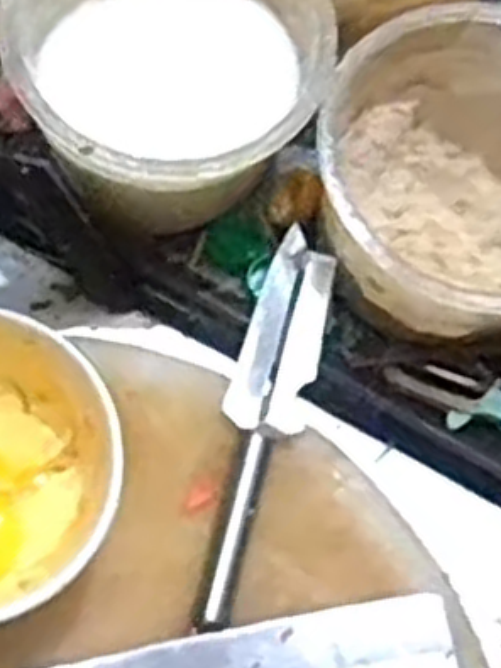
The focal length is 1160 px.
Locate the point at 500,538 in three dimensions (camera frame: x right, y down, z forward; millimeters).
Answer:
(123, 101, 590)

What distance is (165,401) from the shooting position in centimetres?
56.6

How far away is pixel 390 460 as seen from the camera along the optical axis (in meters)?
0.595

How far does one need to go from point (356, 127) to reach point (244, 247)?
85mm

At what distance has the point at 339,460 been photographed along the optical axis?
57.0 centimetres

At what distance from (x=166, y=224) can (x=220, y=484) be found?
0.490ft

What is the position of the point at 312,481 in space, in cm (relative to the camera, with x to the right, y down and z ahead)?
(2.9, 7.0, 56.2)

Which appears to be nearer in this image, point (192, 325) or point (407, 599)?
point (407, 599)

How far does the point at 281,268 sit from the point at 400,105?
10.5cm

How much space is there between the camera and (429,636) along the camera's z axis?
1.753 ft

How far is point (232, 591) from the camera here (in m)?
0.536

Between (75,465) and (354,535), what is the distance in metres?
0.136

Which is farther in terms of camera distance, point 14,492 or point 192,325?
point 192,325

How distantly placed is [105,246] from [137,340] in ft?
0.183

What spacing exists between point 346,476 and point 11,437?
0.162 meters

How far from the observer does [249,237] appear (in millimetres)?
618

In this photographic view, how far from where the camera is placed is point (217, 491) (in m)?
0.552

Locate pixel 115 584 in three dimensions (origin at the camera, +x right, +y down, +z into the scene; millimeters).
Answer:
(-62, 116, 537)

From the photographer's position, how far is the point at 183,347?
59.7cm

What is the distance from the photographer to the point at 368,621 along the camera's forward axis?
21.13 inches

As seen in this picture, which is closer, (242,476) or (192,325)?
(242,476)
